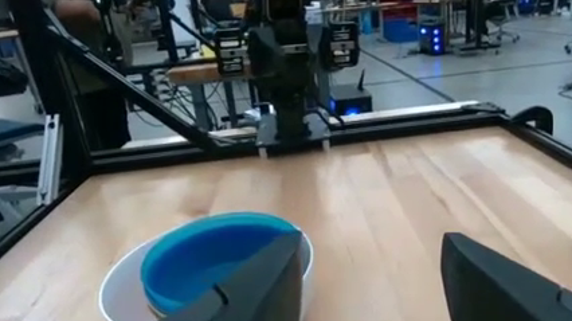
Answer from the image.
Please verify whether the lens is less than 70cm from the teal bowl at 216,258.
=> yes
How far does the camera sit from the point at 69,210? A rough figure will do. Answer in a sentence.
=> In camera coordinates, the point at 69,210 has a depth of 65cm.
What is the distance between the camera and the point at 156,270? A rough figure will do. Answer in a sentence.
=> In this image, the depth of the point at 156,270 is roughly 33cm.
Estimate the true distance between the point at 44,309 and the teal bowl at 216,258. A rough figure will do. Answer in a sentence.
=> The point at 44,309 and the teal bowl at 216,258 are 18cm apart.
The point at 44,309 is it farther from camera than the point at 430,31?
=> no
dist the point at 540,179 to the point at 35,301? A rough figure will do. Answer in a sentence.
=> The vector from the point at 540,179 to the point at 35,301 has a length of 58cm.
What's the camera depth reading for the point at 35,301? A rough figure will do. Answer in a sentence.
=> From the look of it, the point at 35,301 is 44cm from the camera.
